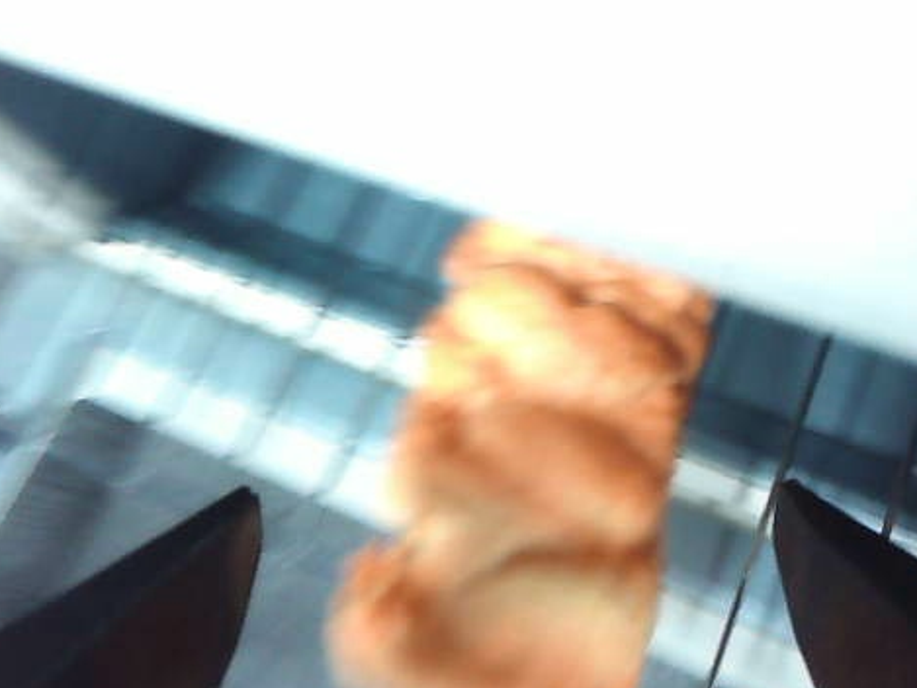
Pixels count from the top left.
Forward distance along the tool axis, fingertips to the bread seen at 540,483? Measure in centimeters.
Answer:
The bread seen at 540,483 is 2 cm ahead.
